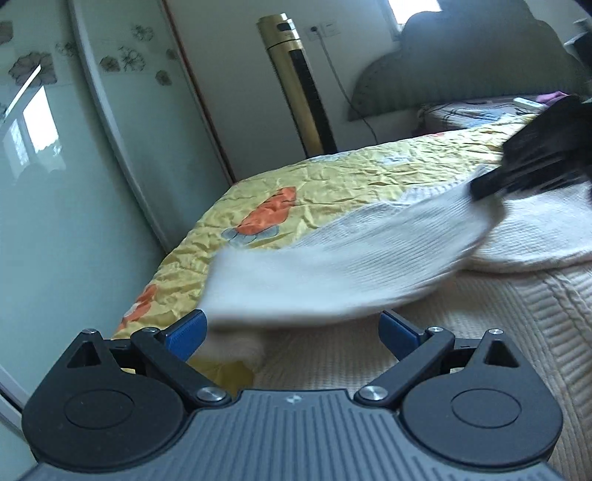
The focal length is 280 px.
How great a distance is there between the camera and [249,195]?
24.27 inches

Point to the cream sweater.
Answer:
[463,333]

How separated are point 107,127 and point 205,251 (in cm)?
64.8

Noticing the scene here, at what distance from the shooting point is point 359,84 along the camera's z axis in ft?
4.125

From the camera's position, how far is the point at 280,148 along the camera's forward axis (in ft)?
4.925

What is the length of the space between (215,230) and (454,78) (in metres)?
1.557

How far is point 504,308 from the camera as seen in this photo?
6.24 inches

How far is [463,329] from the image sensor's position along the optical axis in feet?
0.505

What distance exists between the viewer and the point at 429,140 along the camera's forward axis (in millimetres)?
613

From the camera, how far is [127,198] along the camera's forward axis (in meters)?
0.784

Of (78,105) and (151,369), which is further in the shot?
(78,105)

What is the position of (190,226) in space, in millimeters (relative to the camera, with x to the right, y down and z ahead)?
(-421, -78, 1088)

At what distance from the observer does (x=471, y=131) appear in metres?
0.604

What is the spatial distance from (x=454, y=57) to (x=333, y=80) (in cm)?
74.2

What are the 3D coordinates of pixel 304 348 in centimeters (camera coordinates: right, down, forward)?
(0.9, 7.6, 19.4)

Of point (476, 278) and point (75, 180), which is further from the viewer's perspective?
point (75, 180)

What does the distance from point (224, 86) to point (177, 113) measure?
0.369 meters
